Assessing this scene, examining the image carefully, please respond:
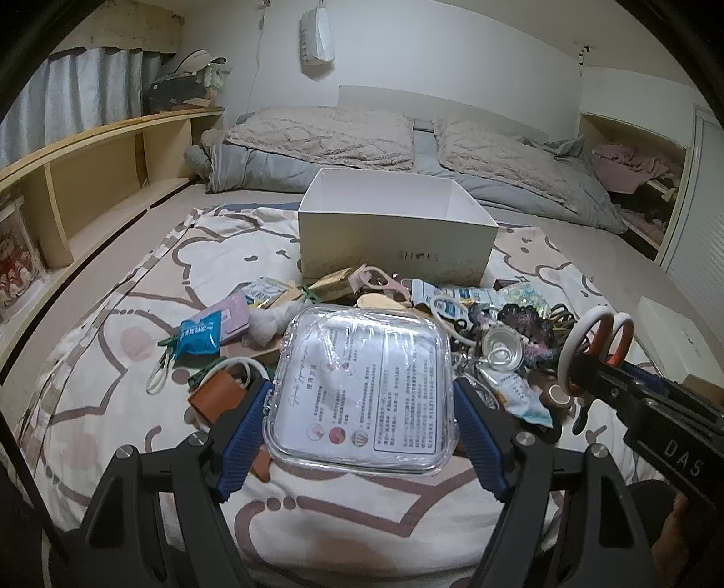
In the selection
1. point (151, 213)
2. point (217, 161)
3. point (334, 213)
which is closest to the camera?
point (334, 213)

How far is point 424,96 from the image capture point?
1.063 metres

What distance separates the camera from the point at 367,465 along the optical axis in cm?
8.8

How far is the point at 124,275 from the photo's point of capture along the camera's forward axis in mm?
392

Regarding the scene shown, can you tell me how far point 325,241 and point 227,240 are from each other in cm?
25.6

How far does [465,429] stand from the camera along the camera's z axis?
90mm

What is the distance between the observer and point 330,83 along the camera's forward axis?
102.1 cm

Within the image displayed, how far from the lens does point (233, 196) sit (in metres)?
0.791

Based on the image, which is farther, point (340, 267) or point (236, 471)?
point (340, 267)

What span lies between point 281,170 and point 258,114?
15.46 inches

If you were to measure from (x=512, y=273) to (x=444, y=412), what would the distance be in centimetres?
50.3

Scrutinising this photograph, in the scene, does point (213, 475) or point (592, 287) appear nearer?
point (213, 475)

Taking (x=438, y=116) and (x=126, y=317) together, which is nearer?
(x=126, y=317)

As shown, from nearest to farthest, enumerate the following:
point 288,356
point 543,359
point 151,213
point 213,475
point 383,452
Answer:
1. point 213,475
2. point 383,452
3. point 288,356
4. point 543,359
5. point 151,213

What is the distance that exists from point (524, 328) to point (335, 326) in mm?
285

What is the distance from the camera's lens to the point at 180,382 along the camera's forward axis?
0.788 ft

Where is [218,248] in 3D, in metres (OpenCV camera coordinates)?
(-0.277, -0.091, 0.489)

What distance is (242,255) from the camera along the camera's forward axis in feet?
1.600

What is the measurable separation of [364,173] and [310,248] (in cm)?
27.6

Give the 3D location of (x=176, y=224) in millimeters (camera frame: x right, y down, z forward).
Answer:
(-473, -184, 585)

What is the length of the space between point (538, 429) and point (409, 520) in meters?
0.157

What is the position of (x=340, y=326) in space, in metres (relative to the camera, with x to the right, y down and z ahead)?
(-0.009, 0.014, 0.121)

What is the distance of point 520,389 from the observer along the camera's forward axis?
22.7 centimetres
